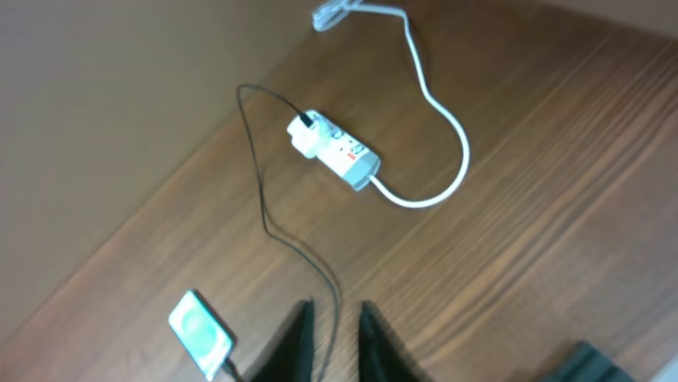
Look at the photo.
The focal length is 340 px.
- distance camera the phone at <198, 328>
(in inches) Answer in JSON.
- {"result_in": 22.7}
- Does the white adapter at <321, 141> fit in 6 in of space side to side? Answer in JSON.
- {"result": true}
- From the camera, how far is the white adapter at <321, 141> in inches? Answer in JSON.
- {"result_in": 23.3}
